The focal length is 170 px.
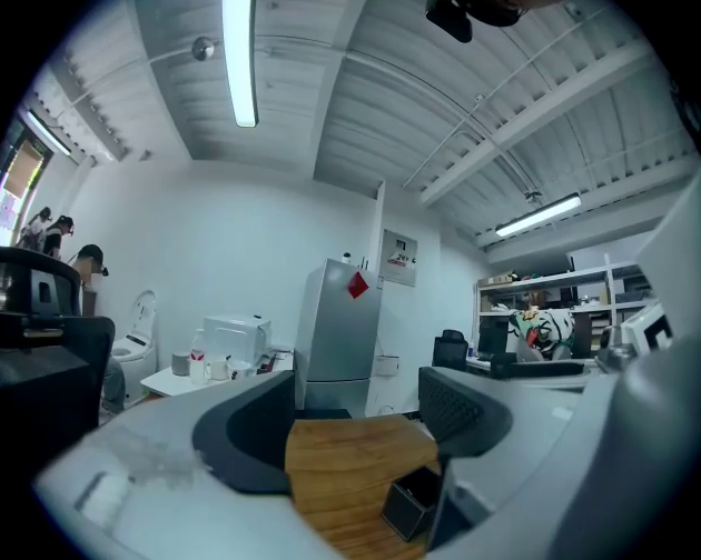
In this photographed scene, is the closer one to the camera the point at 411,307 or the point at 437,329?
the point at 411,307

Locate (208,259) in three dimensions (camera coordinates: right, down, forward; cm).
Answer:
(-137.8, -20.9, 135.7)

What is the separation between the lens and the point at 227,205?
1.482 m

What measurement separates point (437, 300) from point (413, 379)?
3.113 feet

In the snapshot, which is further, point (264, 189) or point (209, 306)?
point (264, 189)

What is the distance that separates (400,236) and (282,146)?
5.543 feet

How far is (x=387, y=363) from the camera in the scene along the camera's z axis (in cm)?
151.3

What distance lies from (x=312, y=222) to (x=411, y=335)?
1.596 metres

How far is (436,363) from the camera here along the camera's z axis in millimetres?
1672

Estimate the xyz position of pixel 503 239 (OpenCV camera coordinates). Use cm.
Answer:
(279.7, -77.4, 238.7)

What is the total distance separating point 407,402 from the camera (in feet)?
4.986

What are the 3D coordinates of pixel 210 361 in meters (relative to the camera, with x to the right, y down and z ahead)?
(-0.605, 0.347, 0.559)

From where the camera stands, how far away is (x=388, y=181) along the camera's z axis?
1.904m

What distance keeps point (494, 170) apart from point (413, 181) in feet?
3.183

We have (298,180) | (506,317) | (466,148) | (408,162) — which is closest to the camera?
(466,148)

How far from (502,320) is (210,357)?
368.5 cm

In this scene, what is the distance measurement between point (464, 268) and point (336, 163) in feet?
7.886

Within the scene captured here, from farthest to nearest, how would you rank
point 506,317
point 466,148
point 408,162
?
point 506,317 > point 408,162 > point 466,148

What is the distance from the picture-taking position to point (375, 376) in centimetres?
147.5

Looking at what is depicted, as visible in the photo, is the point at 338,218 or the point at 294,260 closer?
the point at 294,260

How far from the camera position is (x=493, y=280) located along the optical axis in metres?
2.019

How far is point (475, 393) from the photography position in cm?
4.9

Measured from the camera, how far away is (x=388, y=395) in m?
1.476
